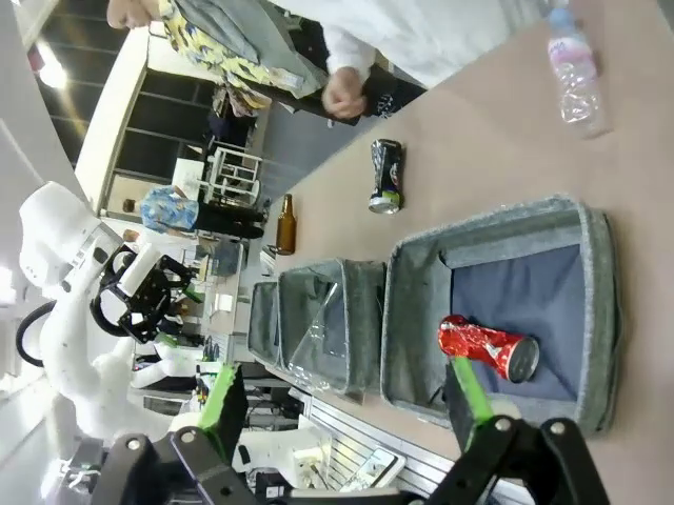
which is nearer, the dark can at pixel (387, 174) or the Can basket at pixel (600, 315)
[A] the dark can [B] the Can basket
B
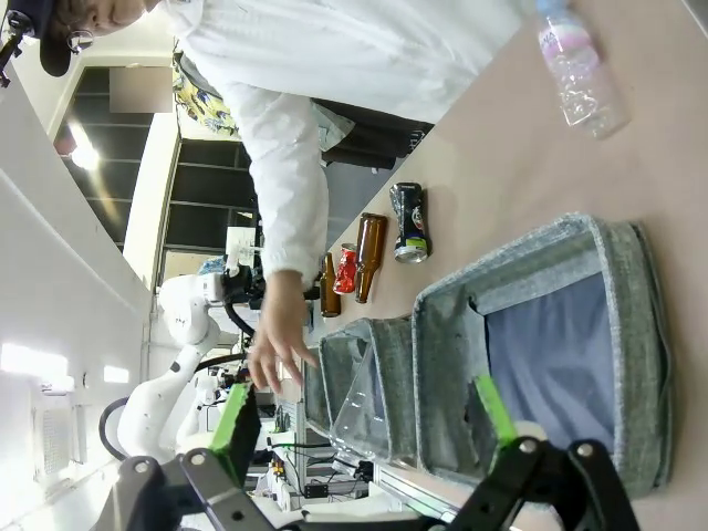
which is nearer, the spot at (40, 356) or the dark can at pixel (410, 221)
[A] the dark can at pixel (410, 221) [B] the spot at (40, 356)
A
